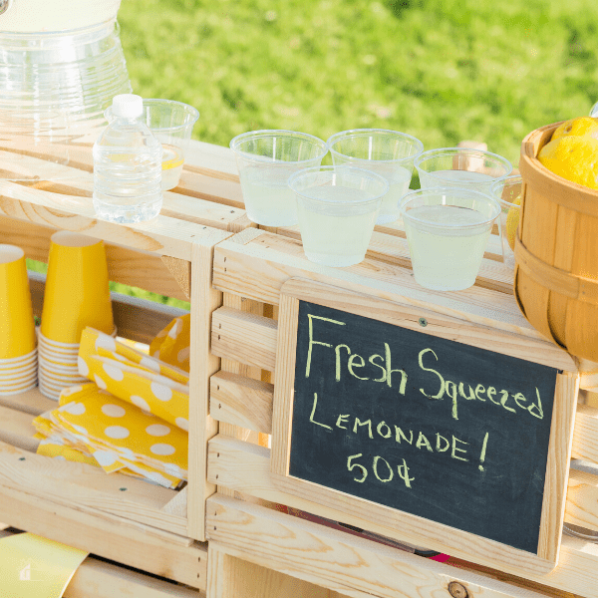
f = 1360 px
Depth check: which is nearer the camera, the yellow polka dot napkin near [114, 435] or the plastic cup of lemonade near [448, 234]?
The plastic cup of lemonade
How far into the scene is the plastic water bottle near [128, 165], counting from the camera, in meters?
~1.167 meters
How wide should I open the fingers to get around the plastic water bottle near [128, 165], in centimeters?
~5.7 centimeters
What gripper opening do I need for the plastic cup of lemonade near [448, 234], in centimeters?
~8.0 centimeters
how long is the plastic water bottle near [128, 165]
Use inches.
~4.3 inches
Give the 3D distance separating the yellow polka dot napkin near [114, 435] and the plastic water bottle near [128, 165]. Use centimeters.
~30.1 centimeters
